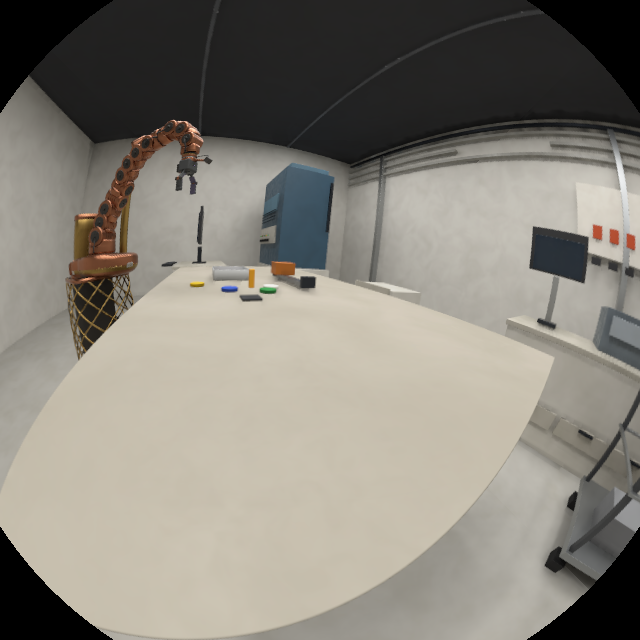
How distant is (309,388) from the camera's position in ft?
0.828

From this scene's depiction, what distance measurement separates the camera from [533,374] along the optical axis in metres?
0.300

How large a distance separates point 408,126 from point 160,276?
555.7cm

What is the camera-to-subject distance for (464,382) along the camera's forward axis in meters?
0.281

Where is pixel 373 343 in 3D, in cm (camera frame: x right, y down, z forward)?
(9.7, 4.3, 40.7)

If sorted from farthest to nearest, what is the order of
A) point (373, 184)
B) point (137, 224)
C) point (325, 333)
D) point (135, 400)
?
1. point (373, 184)
2. point (137, 224)
3. point (325, 333)
4. point (135, 400)

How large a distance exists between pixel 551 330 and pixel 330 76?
12.036 ft

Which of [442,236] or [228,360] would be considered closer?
[228,360]

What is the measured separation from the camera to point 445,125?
2.391 m

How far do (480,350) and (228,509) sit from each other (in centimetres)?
51.4

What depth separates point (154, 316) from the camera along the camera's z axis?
1.380ft

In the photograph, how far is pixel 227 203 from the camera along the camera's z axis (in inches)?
162.90

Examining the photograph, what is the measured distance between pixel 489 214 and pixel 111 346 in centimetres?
378.8

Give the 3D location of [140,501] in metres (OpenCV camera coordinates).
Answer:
(-0.116, 0.118, 0.082)

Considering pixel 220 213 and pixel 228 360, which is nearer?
pixel 228 360

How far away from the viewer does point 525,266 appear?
2045 mm

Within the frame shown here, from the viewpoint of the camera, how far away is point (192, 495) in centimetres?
10.3

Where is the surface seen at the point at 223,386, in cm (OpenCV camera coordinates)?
(-10.7, 7.4, 23.3)

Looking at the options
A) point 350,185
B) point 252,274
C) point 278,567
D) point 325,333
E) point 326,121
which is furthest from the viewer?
point 350,185

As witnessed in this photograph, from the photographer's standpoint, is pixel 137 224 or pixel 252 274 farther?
pixel 137 224

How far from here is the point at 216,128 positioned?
3108mm

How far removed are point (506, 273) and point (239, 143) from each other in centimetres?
552.6

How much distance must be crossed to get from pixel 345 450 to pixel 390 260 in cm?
453.7
